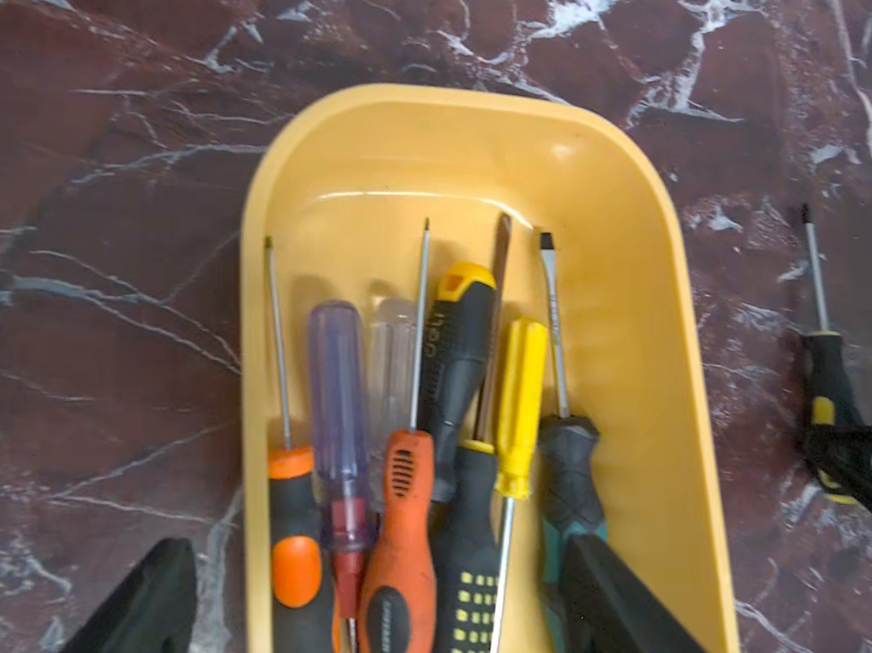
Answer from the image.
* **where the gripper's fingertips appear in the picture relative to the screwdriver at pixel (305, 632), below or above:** above
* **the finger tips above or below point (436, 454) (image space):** below
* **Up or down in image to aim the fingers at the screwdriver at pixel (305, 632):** down
